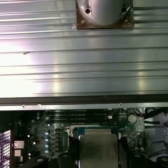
Which is closer to the camera if you compare the surface at column 107, row 61 and the cpu at column 98, row 148? Reply in plain English.
=> The cpu at column 98, row 148 is the nearer one.
how far is the surface at column 107, row 61 from the cpu at column 98, row 148 in real life
Reply in plain English.
=> They're about 27.2 cm apart.
quick q: the surface at column 97, row 47 under 70 cm from the cam? Answer yes or no.
=> Yes.
